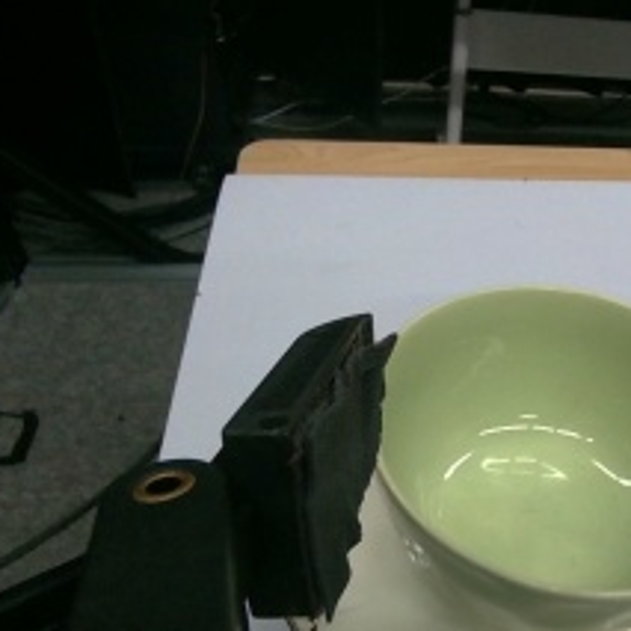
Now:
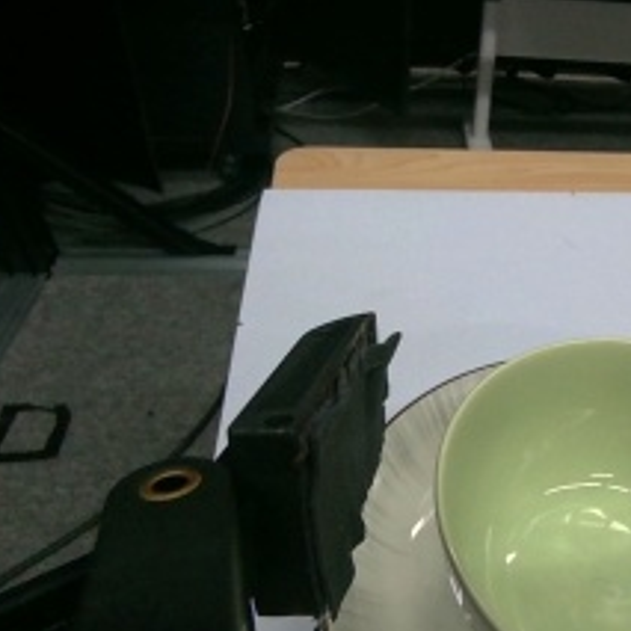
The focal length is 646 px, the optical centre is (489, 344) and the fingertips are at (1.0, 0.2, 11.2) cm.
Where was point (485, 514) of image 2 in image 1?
[422, 457]
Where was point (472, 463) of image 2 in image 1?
[404, 407]
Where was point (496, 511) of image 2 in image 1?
[432, 453]
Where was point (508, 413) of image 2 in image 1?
[440, 353]
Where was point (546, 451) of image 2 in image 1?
[483, 395]
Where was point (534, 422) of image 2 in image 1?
[470, 365]
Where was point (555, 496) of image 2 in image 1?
[493, 440]
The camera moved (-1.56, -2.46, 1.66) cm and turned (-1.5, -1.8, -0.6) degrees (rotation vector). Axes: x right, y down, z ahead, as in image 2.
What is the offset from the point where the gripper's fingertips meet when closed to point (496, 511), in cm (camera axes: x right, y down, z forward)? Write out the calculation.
Match in image 1: (432, 453)
Lens distortion: small
Without the rotation = (432, 453) rotated by (1.5, 1.8, 0.6) degrees = (452, 435)
Shift in y = 435 - 511 = -76 px
Pixels from centre = 435 - 344 = 91 px
Depth = (focal length * move down - pixels from centre * move ahead) / shift = (646 * (-2.46) - 91 * 1.66) / (-76) = (-1589.16 - 151.06) / (-76) = -1740.22 / (-76) = 22.9 cm
Right of the camera = (x - centre x) * depth / focal length = (496 - 489) * 22.9 / 646 = 0.2 cm
Down from the camera = (y - centre y) * depth / focal length = (511 - 344) * 22.9 / 646 = 5.9 cm
Offset = (right, down, depth) - fingertips = (0.2, 5.9, 22.9) - (1.0, 0.2, 11.2) = (-0.8, 5.7, 11.7) cm
Between the fingers? no
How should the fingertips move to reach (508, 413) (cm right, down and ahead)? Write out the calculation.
Match in image 1: (440, 353)
Lens distortion: small
Without the rotation = (440, 353) rotated by (1.5, 1.8, 0.6) degrees = (460, 336)
Shift in y = 336 - 413 = -77 px
Pixels from centre = 336 - 344 = -8 px
Depth = (focal length * move down - pixels from centre * move ahead) / shift = (646 * (-2.46) - (-8) * 1.66) / (-77) = (-1589.16 - (-13.28)) / (-77) = -1575.88 / (-77) = 20.5 cm
Right of the camera = (x - centre x) * depth / focal length = (508 - 489) * 20.5 / 646 = 0.6 cm
Down from the camera = (y - centre y) * depth / focal length = (413 - 344) * 20.5 / 646 = 2.2 cm
Offset = (right, down, depth) - fingertips = (0.6, 2.2, 20.5) - (1.0, 0.2, 11.2) = (-0.4, 2.0, 9.3) cm
Between the fingers? no
